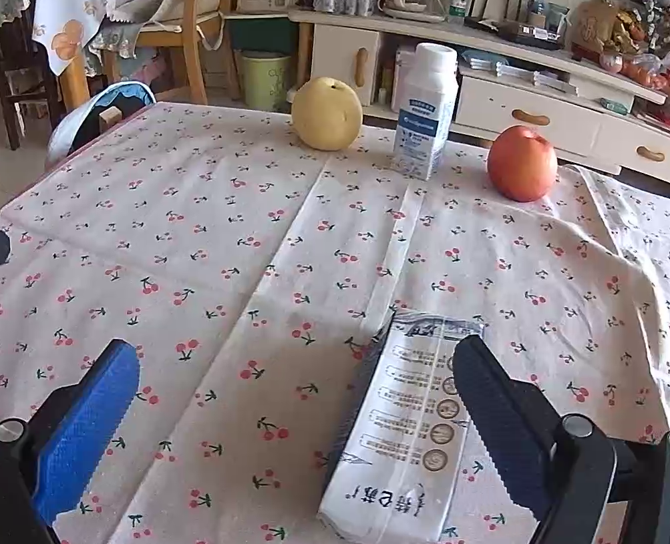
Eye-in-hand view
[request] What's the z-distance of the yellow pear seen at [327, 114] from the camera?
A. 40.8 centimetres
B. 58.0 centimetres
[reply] A.
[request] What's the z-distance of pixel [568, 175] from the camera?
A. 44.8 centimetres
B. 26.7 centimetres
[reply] A.
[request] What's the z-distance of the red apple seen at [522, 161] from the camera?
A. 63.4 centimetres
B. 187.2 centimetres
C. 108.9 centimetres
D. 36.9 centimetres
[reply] D.
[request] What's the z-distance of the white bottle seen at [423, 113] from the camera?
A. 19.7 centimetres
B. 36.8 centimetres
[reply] B.
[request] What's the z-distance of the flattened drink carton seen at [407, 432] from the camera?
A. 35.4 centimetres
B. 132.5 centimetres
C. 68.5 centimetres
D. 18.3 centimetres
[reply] D.
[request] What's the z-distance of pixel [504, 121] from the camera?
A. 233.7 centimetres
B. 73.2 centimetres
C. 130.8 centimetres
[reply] C.
